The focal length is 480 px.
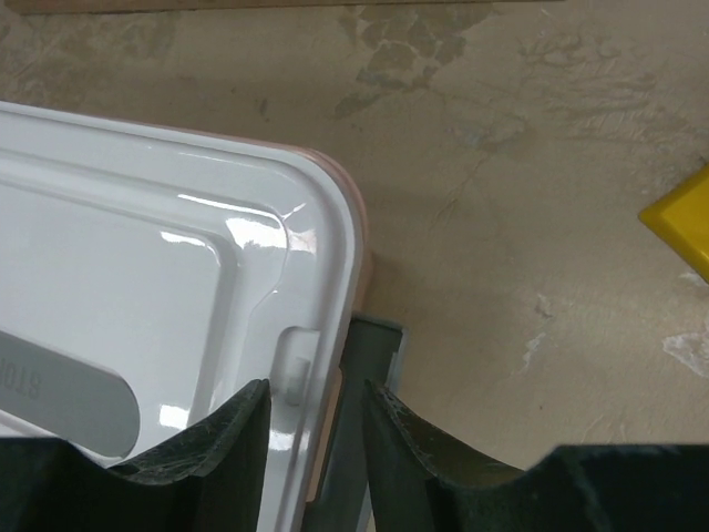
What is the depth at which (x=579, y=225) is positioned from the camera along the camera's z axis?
282 millimetres

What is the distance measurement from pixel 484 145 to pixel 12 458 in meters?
0.298

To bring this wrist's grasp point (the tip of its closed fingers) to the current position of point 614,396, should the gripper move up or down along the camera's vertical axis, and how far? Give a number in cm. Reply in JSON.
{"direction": "down", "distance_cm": 3.4}

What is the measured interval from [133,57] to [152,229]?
10.55 inches

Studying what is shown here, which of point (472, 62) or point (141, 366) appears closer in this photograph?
point (141, 366)

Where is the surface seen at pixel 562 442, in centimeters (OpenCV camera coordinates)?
(11.7, 10.0, 27.8)

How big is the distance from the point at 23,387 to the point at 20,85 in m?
0.338

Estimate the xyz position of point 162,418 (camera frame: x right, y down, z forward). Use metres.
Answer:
(-0.069, 0.055, 0.166)

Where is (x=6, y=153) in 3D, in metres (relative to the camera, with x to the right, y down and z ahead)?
(-0.144, -0.047, 0.187)

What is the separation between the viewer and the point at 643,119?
276 mm

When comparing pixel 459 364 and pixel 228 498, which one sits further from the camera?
pixel 459 364

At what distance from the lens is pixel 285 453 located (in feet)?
0.488

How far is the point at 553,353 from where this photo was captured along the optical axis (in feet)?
0.923

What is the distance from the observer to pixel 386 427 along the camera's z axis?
10.1 cm

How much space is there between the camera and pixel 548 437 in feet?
0.918

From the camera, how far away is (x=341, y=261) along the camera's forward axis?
153 mm

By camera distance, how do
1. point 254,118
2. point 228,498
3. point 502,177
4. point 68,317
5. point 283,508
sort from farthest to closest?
1. point 254,118
2. point 502,177
3. point 68,317
4. point 283,508
5. point 228,498

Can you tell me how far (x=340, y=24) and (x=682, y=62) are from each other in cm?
20.1

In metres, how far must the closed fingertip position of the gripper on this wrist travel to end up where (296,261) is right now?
0.041

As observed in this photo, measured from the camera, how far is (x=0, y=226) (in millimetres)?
188

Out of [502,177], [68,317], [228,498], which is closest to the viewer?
[228,498]

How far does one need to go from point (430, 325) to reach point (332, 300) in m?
0.158

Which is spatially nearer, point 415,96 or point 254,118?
point 415,96

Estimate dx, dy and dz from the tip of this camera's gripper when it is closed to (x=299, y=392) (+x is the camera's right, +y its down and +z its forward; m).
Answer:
(-0.004, 0.002, 0.004)

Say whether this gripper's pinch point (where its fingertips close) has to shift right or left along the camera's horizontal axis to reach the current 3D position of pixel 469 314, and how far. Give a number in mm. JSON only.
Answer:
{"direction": "right", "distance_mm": 81}

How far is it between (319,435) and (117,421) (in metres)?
0.079

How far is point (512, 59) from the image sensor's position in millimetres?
296
